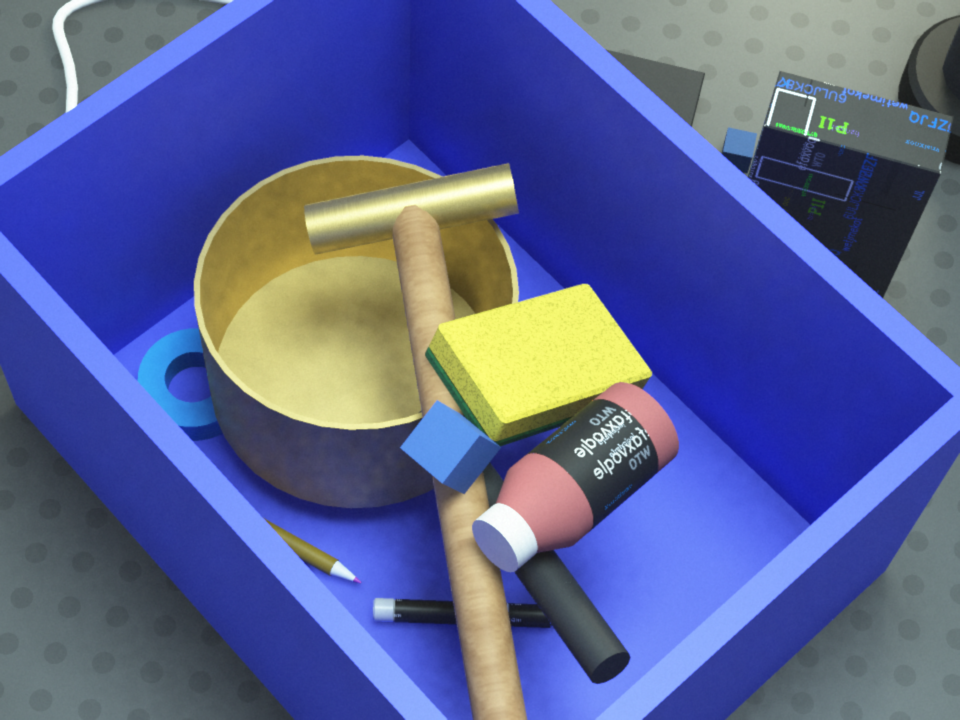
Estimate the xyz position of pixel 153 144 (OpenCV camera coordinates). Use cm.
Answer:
(-16.6, -11.0, 99.1)

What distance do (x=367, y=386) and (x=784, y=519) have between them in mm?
246

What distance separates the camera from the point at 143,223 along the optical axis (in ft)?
3.414

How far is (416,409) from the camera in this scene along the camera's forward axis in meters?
1.089

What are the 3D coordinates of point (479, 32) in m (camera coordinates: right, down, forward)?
(0.000, -0.174, 1.034)

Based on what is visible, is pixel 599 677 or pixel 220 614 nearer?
pixel 599 677

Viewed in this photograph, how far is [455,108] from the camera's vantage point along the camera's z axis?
1.117 meters

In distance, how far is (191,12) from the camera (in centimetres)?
123.9

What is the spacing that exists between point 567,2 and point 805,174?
28.6 cm

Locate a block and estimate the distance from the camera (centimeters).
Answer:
(739, 148), 118.7 centimeters

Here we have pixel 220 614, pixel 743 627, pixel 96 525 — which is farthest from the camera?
pixel 96 525

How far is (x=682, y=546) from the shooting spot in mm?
1083

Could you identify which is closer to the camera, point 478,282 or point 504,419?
point 504,419

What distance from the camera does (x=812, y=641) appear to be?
106.4 cm

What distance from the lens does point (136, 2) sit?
1241 mm

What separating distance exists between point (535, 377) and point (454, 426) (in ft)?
0.193

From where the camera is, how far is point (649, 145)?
966mm

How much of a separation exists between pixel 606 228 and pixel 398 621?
0.241 meters

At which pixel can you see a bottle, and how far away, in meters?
(577, 476), 0.904 meters
